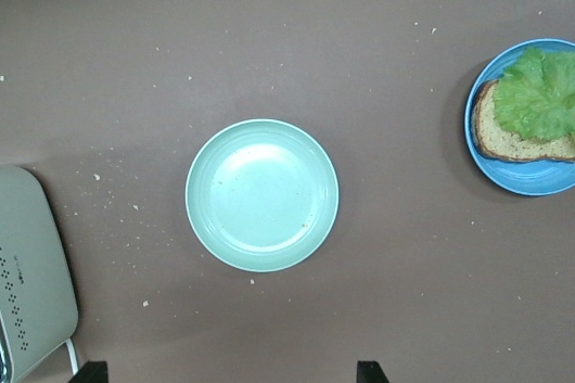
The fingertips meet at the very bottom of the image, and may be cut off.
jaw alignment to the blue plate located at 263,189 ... 13 mm to the right, then 56 mm up.
